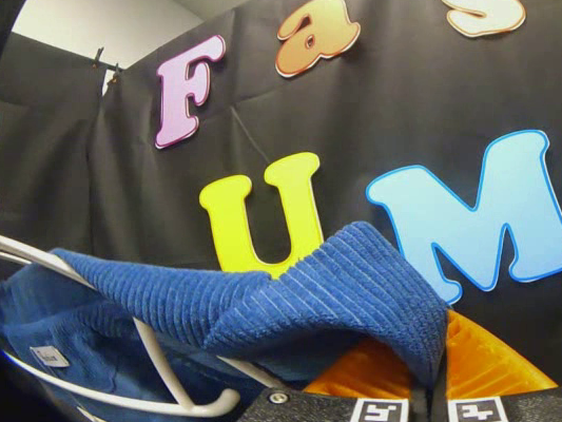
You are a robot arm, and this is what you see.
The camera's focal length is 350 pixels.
Q: Next: the spot at x=220, y=99 or the spot at x=430, y=137, which is closer to the camera? Reply in plain English.
A: The spot at x=430, y=137 is nearer.
Q: Relative to the camera, is the spot at x=250, y=46 nearer than the spot at x=144, y=98? Reply YES or NO.
A: YES
Q: For this photo, is the spot at x=430, y=92 or the spot at x=230, y=174 closer to the camera? Reply in plain English.
A: Should be the spot at x=430, y=92.
Q: Estimate the real-world distance between the spot at x=220, y=99 and the spot at x=544, y=13. Reply in plain English.
A: Roughly 807 millimeters in a straight line.
